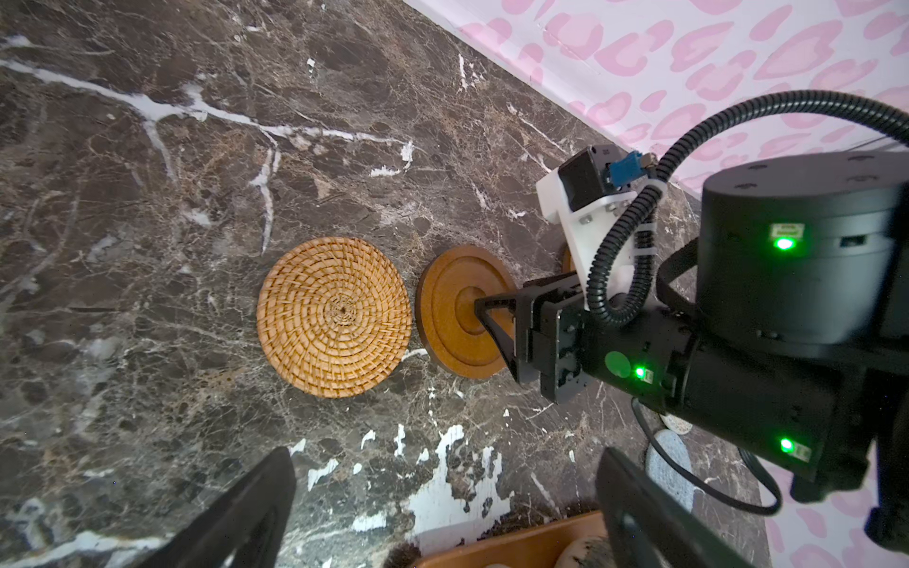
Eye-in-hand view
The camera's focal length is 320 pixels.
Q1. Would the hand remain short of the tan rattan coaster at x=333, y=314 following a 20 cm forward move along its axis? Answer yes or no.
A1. No

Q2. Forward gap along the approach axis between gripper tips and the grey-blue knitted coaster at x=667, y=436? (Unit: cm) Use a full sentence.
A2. The approach depth from the fingertips to the grey-blue knitted coaster at x=667, y=436 is about 21.7 cm.

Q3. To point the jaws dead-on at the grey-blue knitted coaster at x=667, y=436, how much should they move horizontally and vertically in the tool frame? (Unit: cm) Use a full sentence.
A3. In the end effector's frame, pointing the fingers straight at the grey-blue knitted coaster at x=667, y=436 calls for a shift of 29.2 cm right and 25.9 cm down.

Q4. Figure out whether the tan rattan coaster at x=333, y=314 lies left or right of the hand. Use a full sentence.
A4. Measured against the claw, the tan rattan coaster at x=333, y=314 lies left.

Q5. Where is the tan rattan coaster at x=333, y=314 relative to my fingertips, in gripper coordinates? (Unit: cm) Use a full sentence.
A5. The TCP reaches the tan rattan coaster at x=333, y=314 after a tool-frame translation of 7.4 cm left, 3.1 cm down and 13.0 cm forward.

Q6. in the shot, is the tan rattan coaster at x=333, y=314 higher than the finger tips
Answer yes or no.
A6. Yes.

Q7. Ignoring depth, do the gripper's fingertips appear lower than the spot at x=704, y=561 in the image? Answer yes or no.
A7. No.

